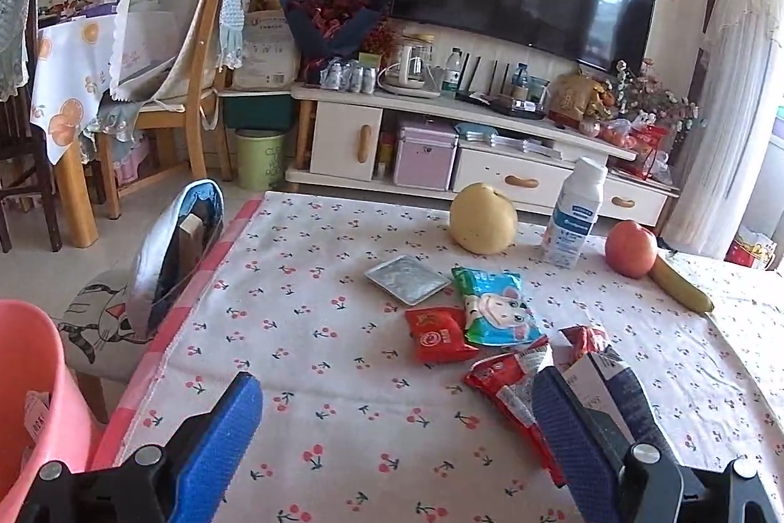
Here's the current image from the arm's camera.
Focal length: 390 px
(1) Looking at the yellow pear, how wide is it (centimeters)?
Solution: 8 cm
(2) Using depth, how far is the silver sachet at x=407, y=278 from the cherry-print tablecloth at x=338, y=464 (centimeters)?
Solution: 20 cm
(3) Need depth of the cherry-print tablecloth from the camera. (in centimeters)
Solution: 21 cm
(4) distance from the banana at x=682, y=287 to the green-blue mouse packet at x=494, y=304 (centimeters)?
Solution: 32 cm
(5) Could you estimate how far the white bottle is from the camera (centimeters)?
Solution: 42 cm
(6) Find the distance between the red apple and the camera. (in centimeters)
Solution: 45 cm
